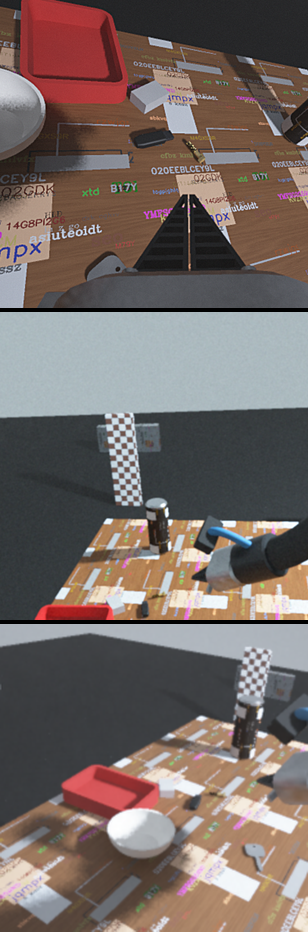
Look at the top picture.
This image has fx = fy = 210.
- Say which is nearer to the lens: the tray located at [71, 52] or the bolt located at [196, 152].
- the bolt
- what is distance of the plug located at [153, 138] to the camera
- around 24.7 cm
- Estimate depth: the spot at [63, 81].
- around 24.1 cm
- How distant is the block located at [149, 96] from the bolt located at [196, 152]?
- around 9.2 cm
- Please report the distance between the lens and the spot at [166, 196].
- around 22.3 cm
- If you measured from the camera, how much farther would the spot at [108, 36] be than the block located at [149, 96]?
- around 6.2 cm
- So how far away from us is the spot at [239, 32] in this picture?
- around 206.2 cm
